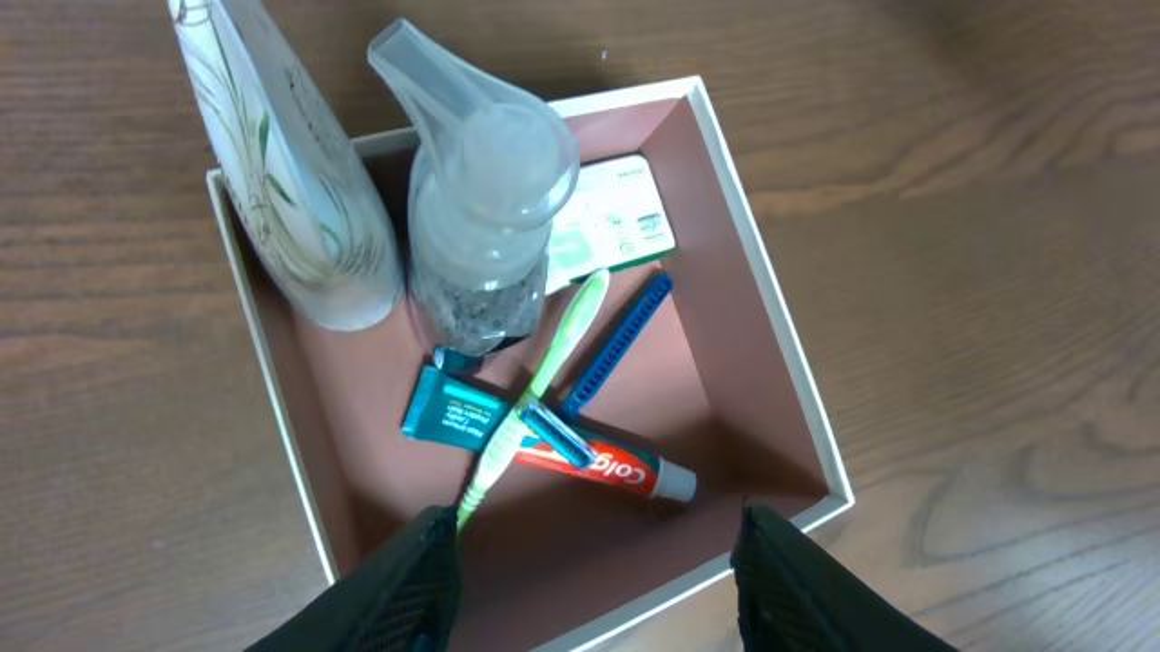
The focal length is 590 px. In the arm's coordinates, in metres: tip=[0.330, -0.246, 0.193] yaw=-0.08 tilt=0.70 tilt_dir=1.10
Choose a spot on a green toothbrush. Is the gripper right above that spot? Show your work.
Green toothbrush: at (501, 450)
Going straight down, the gripper lands at: (453, 467)
Offset right in the image ≈ 0.019 m
Offset up in the image ≈ 0.010 m
Image right, in the arm's axes = (cos(yaw), sin(yaw)) = (cos(-0.08), sin(-0.08)) = (0.997, -0.080)
Image up, in the arm's axes = (-sin(yaw), cos(yaw)) = (0.080, 0.997)
Move = offset right × image right + offset up × image up = 0.019 × (0.997, -0.080) + 0.010 × (0.080, 0.997) = (0.020, 0.008) m
Goal = tip + move = (0.330, -0.246) + (0.020, 0.008) = (0.350, -0.238) m
Distance to move = √(0.020² + 0.008²) = 0.022 m
Lined up (within 0.02 m)? 0.022 ≥ 0.02, so no
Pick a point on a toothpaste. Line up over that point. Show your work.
Toothpaste: at (457, 413)
Going straight down, the gripper lands at: (453, 467)
Offset right in the image ≈ 0.000 m
Offset up in the image ≈ 0.025 m
Image right, in the arm's axes = (cos(yaw), sin(yaw)) = (cos(-0.08), sin(-0.08)) = (0.997, -0.080)
Image up, in the arm's axes = (-sin(yaw), cos(yaw)) = (0.080, 0.997)
Move = offset right × image right + offset up × image up = 0.000 × (0.997, -0.080) + 0.025 × (0.080, 0.997) = (0.002, 0.025) m
Goal = tip + move = (0.330, -0.246) + (0.002, 0.025) = (0.332, -0.221) m
Distance to move = √(0.002² + 0.025²) = 0.025 m
Already lined up (within 0.02 m)? 0.025 ≥ 0.02, so no
